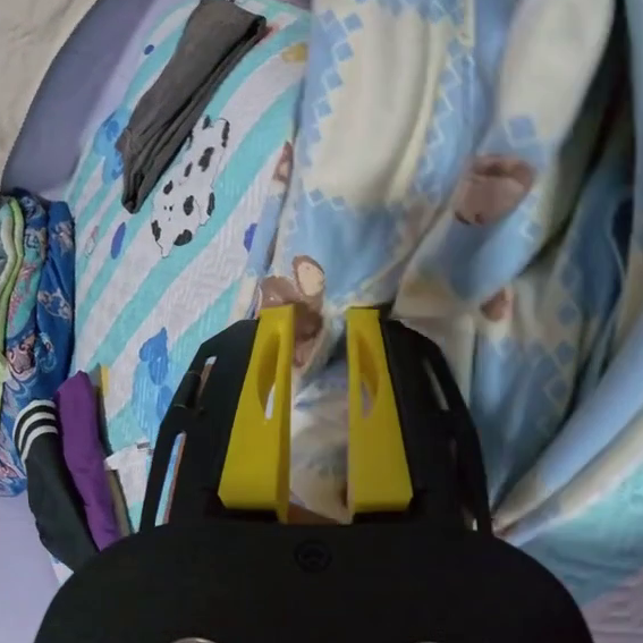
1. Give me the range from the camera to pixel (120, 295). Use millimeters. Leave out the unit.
550
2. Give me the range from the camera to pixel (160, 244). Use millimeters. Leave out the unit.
491
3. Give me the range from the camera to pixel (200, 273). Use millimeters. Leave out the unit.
416
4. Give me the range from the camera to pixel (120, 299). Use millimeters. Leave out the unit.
547
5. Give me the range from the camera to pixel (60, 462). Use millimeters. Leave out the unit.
438
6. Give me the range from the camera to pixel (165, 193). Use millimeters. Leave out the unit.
513
